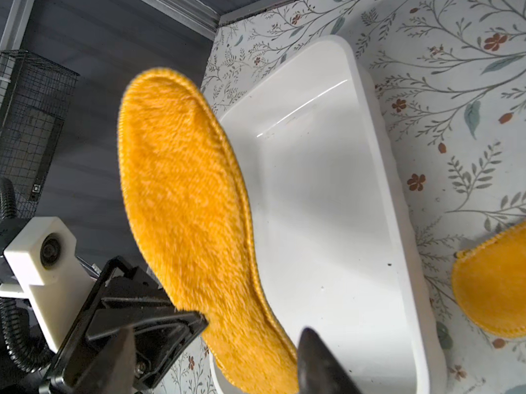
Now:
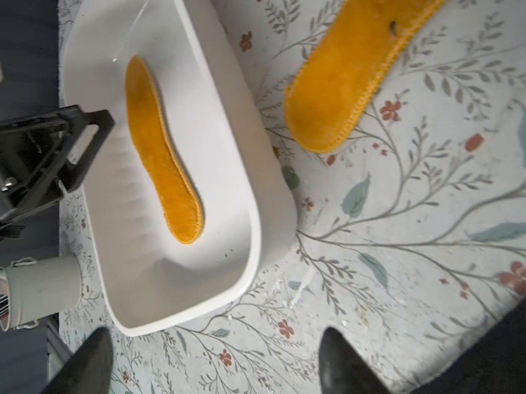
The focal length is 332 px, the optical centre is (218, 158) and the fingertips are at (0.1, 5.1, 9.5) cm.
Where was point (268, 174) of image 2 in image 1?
[429, 329]
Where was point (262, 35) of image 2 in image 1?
[438, 185]
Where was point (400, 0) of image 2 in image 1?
out of view
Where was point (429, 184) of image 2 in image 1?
out of view
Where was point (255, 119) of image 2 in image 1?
[418, 264]
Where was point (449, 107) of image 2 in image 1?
out of view
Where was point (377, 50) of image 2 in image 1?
out of view
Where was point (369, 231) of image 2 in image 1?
out of view
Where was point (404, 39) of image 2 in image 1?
out of view
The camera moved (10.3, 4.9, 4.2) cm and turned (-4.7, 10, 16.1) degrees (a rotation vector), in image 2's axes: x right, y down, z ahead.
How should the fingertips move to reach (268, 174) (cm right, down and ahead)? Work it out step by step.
In image 1: (429, 329)
Lens distortion: small
Without the rotation = (429, 329) rotated by (4.7, -10, -16.1) degrees = (381, 233)
Disparity in x = 381 - 268 = 113 px
Pixels from centre = 381 - 218 = 163 px
Depth = (focal length · move right - pixels from centre · move ahead) / disparity = (332 · 10.3 - 163 · 4.2) / 113 = (3419.6 - 684.6) / 113 = 2735 / 113 = 24.2 cm
Right of the camera = (x - centre x) · depth / focal length = (268 - 218) · 24.2 / 332 = 3.6 cm
Down from the camera = (y - centre y) · depth / focal length = (174 - 158) · 24.2 / 332 = 1.2 cm
From the fingertips = (right, down, depth) - fingertips = (3.6, 1.2, 24.2) - (0.1, 5.1, 9.5) = (3.5, -3.9, 14.7) cm
If I closed now, would that point be between the fingertips? no
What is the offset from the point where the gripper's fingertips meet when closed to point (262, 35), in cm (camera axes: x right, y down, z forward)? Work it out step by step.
In image 1: (438, 185)
Lens distortion: small
Without the rotation = (438, 185) rotated by (4.7, -10, -16.1) degrees = (359, 108)
Disparity in x = 359 - 262 = 97 px
Pixels from centre = 359 - 218 = 141 px
Depth = (focal length · move right - pixels from centre · move ahead) / disparity = (332 · 10.3 - 141 · 4.2) / 97 = (3419.6 - 592.2) / 97 = 2827.4 / 97 = 29.1 cm
Right of the camera ≈ 3.9 cm
Down from the camera ≈ -10.1 cm
From the fingertips = (right, down, depth) - fingertips = (3.9, -10.1, 29.1) - (0.1, 5.1, 9.5) = (3.8, -15.2, 19.6) cm
If I closed now, would that point be between the fingertips? no
